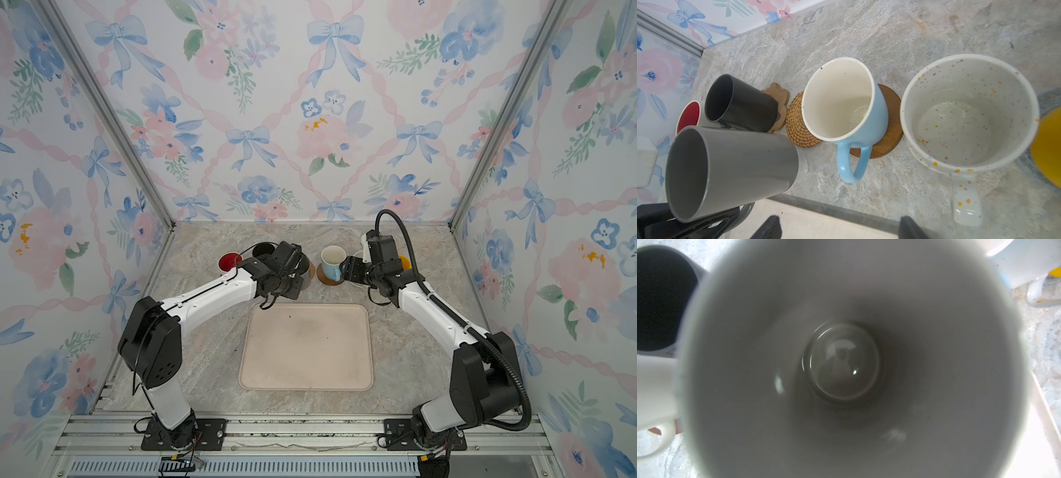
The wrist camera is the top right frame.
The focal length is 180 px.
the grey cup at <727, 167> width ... 0.08 m
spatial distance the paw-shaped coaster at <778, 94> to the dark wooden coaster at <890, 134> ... 0.25 m
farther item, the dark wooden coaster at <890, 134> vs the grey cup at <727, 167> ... the dark wooden coaster
